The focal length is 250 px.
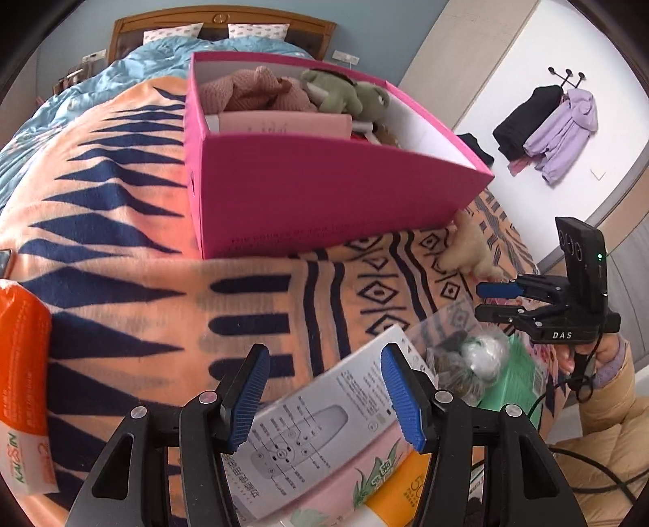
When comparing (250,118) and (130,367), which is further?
(250,118)

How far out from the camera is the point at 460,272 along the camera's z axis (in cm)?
27.4

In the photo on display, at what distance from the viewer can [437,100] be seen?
1559 mm

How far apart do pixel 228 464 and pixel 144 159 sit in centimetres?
29.3

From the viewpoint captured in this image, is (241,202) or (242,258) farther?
(242,258)

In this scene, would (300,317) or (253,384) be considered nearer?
(253,384)

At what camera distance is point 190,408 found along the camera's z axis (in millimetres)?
65

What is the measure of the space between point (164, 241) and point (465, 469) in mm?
219

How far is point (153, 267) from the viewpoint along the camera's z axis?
134 mm

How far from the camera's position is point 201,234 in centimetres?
13.4

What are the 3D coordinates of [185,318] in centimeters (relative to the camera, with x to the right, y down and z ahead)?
(-9.2, 2.1, 14.6)

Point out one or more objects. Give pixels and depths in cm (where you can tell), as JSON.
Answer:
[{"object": "pink packet", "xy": [337, 483], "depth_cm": 9.8}, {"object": "pink knit", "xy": [252, 91], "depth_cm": 19.2}, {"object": "pink box", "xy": [325, 195], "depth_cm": 14.6}, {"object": "green plush", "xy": [345, 91], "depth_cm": 24.1}, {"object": "orange packet", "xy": [22, 389]}, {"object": "orange-yellow tube", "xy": [406, 483], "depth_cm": 11.7}]

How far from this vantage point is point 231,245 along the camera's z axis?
0.15 meters

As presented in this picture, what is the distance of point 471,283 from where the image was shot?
0.28m

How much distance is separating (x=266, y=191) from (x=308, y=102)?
8.02 inches

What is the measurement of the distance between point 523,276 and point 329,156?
0.26 metres

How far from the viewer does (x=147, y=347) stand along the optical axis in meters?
0.13

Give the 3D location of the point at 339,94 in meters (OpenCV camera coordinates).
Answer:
(0.017, -0.232, 0.239)
